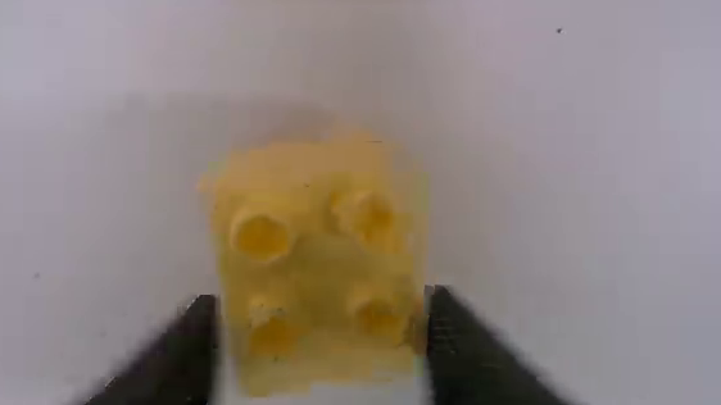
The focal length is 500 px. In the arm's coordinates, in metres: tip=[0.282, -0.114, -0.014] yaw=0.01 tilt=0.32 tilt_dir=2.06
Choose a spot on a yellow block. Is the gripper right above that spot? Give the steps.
Yellow block: pixel (317, 265)
Spot straight below the gripper: (324, 317)
Gap right in the picture ≈ 0.000 m
Gap up in the picture ≈ 0.015 m
Picture right, in the arm's axes = (cos(yaw), sin(yaw)) = (cos(0.01), sin(0.01)) = (1.000, 0.010)
Picture up, in the arm's axes = (-sin(yaw), cos(yaw)) = (-0.010, 1.000)
Move = gap right * picture right + gap up * picture up = 0.000 * (1.000, 0.010) + 0.015 * (-0.010, 1.000) = (0.000, 0.015) m
Target = tip + move = (0.282, -0.114) + (0.000, 0.015) = (0.282, -0.099) m
Length of the move = sqrt(0.000^2 + 0.015^2) = 0.015 m
Lined up (within 0.02 m)? 0.015 < 0.02, so yes
